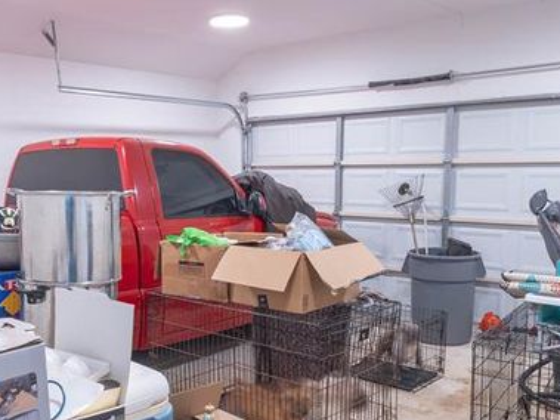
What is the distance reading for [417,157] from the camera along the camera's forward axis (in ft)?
18.0

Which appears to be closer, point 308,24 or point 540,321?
point 540,321

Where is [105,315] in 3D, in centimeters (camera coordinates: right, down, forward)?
(-49, 30, 148)

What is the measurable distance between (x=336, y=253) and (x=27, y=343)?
1.69m

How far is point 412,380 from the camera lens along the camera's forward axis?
3950mm

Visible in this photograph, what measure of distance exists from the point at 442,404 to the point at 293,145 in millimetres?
3400

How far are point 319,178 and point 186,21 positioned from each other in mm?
2158

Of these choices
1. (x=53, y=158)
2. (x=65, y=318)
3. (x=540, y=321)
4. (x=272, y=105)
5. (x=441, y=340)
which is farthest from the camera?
(x=272, y=105)

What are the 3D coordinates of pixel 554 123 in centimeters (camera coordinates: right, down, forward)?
(213, -65, 486)

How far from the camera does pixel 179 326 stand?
3054mm

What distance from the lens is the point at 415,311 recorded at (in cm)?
486

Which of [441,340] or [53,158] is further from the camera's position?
[441,340]

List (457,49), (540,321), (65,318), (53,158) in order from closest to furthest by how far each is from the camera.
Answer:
1. (65,318)
2. (540,321)
3. (53,158)
4. (457,49)

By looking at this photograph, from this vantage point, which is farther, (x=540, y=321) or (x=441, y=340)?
(x=441, y=340)

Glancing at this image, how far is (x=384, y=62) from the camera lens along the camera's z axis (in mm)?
5612

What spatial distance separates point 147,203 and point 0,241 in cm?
156

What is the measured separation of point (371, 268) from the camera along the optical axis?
272 cm

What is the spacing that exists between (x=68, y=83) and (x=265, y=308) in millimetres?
3690

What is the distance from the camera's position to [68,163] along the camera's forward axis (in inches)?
138

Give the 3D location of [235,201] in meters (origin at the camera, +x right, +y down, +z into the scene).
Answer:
(-0.34, -0.04, 4.03)

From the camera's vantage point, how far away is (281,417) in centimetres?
255

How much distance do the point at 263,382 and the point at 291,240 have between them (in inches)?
26.7

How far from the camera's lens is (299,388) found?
8.22 ft
